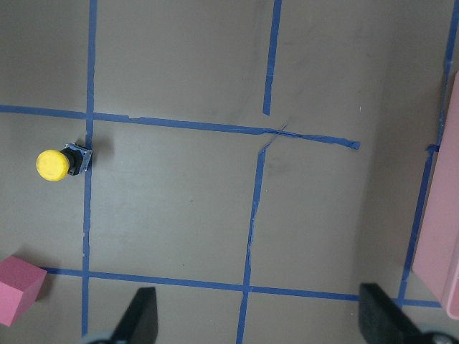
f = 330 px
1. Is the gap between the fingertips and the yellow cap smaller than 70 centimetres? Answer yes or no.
yes
